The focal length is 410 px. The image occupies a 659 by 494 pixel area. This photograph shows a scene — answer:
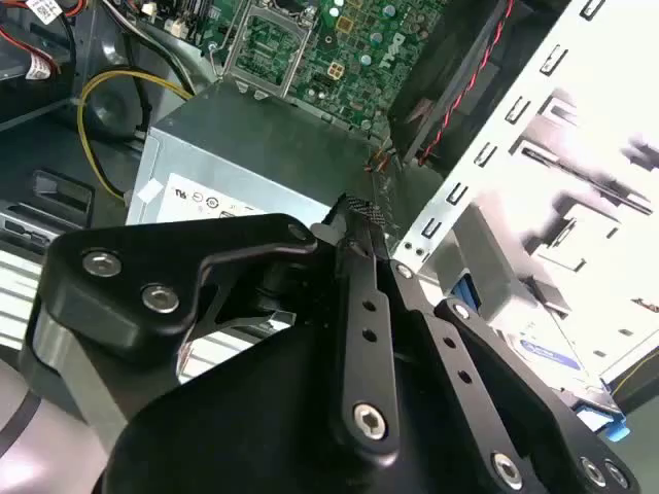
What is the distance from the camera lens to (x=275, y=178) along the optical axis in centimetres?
21.5

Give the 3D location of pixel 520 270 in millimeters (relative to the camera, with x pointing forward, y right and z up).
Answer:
(415, 197, -27)

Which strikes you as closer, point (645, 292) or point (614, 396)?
point (645, 292)

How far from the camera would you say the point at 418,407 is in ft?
0.275

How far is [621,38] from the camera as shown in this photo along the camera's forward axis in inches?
12.10

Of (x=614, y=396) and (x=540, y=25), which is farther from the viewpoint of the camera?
(x=614, y=396)

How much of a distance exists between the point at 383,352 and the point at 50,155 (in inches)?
11.91

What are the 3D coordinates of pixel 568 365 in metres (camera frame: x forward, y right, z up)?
(0.321, 0.192, -0.097)

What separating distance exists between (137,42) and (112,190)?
12.0cm

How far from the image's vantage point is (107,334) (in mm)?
69

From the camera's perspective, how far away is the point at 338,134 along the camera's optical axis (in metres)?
0.321

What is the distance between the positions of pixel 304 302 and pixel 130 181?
0.854ft

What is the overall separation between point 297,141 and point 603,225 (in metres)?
0.299

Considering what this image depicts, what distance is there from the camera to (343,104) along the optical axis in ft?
1.064

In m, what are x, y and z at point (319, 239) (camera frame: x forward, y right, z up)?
(0.129, -0.003, 0.001)

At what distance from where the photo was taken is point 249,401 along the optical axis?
0.069m

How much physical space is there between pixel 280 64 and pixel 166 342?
0.936 ft

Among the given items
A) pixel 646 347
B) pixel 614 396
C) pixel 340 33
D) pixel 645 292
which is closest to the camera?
pixel 340 33

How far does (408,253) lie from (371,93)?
161mm

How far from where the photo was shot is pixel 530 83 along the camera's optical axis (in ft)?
0.543

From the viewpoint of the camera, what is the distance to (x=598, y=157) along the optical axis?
0.349 metres

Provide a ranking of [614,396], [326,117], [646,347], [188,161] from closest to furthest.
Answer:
1. [188,161]
2. [326,117]
3. [646,347]
4. [614,396]

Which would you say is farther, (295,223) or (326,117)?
(326,117)
